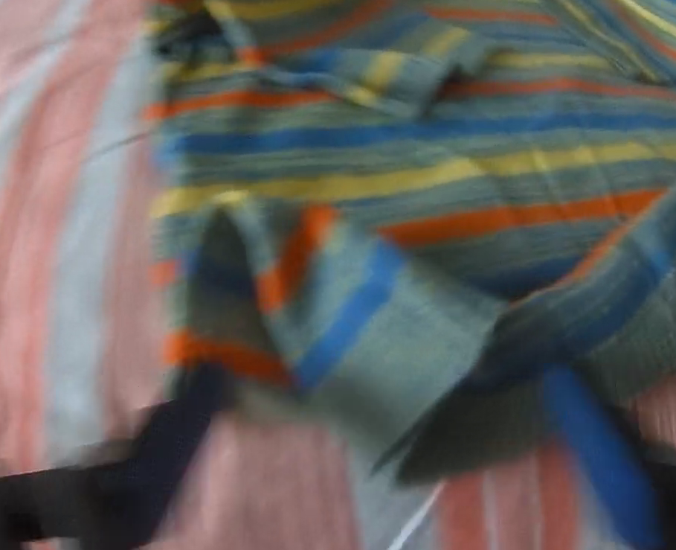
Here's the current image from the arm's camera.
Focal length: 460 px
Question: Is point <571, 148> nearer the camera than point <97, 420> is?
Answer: Nope.

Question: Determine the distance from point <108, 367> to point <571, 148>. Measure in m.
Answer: I'd say 0.214 m.

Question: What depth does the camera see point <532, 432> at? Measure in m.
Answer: 0.128 m, roughly.

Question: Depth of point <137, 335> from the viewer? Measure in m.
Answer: It's 0.155 m away.

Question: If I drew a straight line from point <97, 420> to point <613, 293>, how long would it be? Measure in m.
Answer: 0.179 m or so.

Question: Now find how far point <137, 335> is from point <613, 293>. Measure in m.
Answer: That's roughly 0.162 m.

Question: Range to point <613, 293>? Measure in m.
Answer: It's 0.127 m away.

